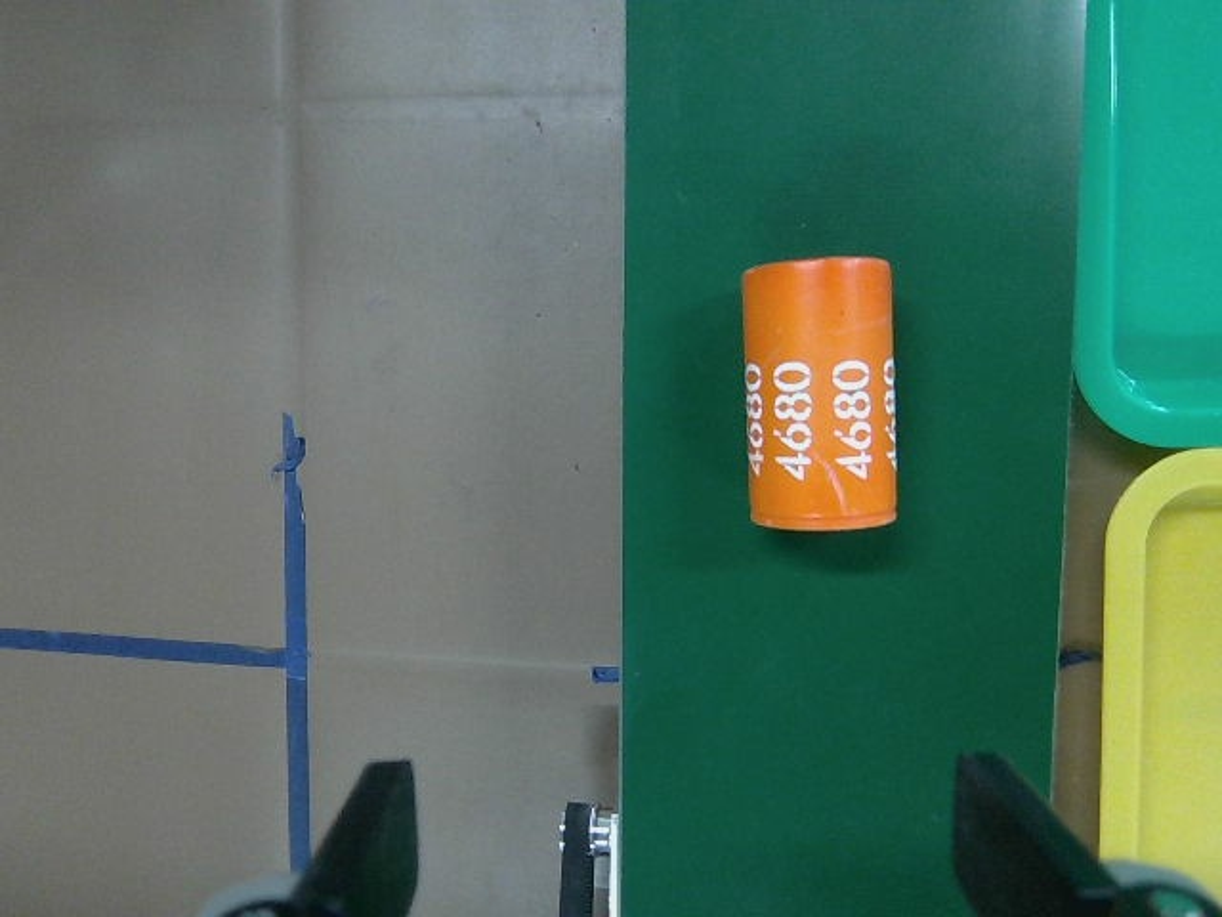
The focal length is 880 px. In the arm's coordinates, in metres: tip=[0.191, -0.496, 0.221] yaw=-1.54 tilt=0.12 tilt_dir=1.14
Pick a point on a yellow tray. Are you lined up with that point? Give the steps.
Yellow tray: pixel (1159, 793)
Going straight down, the gripper lands at: (698, 610)
Error right in the picture ≈ 0.186 m
Error up in the picture ≈ -0.091 m
Picture right, in the arm's axes = (cos(yaw), sin(yaw)) = (cos(-1.54), sin(-1.54)) = (0.031, -1.000)
Picture up, in the arm's axes = (-sin(yaw), cos(yaw)) = (1.000, 0.031)
Move = error right · picture right + error up · picture up = 0.186 · (0.031, -1.000) + (-0.091) · (1.000, 0.031) = (-0.085, -0.189) m
New position = tip + move = (0.191, -0.496) + (-0.085, -0.189) = (0.106, -0.685) m
Distance to move = √((-0.085)² + (-0.189)²) = 0.207 m
Lined up (within 0.02 m)? 0.207 ≥ 0.02, so no
